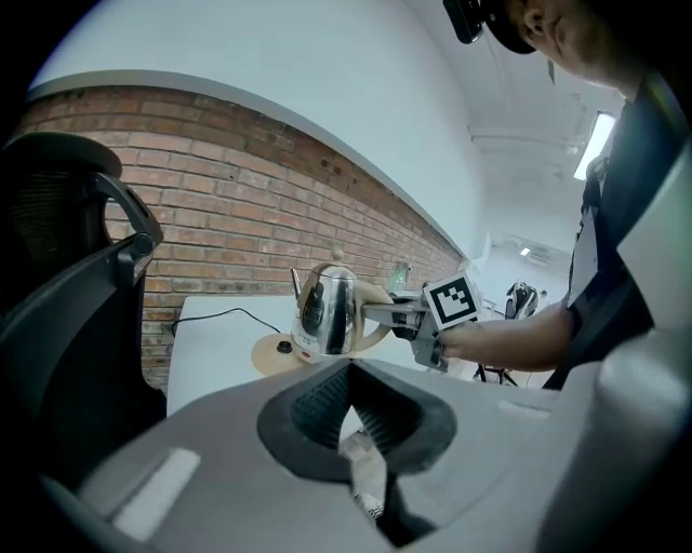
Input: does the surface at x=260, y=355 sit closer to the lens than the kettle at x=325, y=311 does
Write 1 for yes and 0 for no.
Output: 0
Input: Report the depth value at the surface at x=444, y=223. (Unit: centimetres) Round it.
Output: approx. 139 cm
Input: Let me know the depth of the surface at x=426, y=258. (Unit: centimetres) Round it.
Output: approx. 168 cm
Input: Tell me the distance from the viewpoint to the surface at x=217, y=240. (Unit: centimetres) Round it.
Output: approx. 49 cm
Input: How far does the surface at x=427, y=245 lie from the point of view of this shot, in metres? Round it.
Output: approx. 1.60 m
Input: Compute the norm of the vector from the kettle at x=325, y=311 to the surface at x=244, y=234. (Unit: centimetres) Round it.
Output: approx. 50 cm
